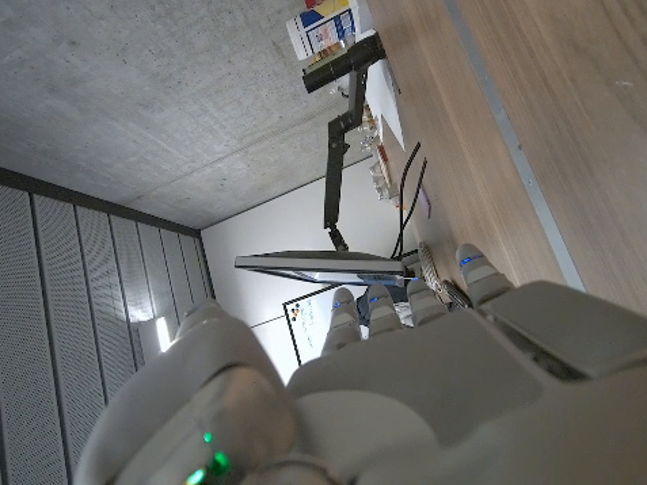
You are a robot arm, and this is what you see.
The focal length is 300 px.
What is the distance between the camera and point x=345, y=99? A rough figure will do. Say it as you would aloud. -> five feet
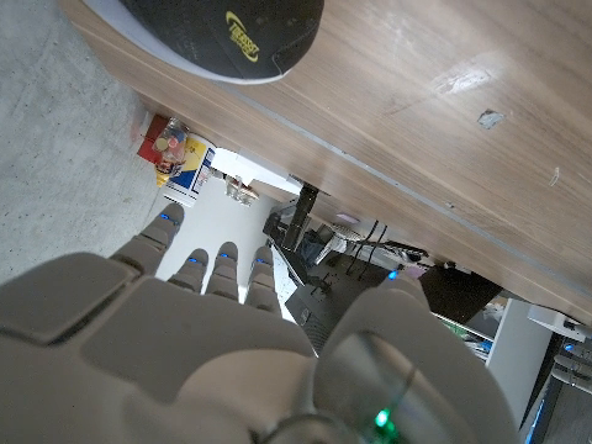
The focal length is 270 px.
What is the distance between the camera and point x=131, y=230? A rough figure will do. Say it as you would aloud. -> four feet
